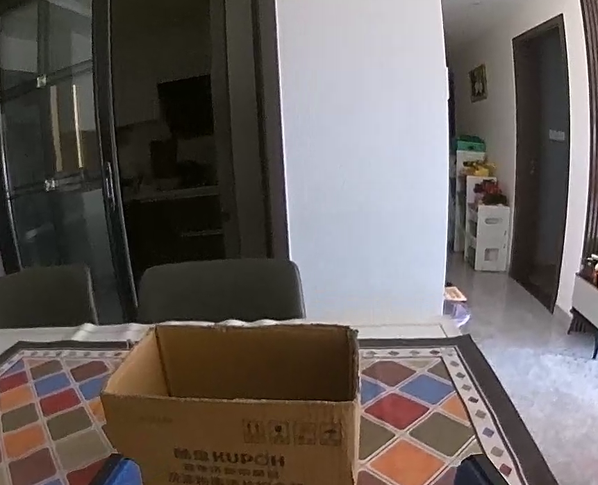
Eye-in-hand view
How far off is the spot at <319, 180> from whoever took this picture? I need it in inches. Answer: roughly 61.1 in
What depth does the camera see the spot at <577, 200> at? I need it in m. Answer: roughly 2.282 m
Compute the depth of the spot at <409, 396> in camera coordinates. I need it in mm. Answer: roughly 564 mm
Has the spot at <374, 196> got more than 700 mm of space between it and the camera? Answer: yes
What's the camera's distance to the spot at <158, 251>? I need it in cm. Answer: roughly 370.0 cm
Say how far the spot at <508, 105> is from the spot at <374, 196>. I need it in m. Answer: roughly 2.554 m
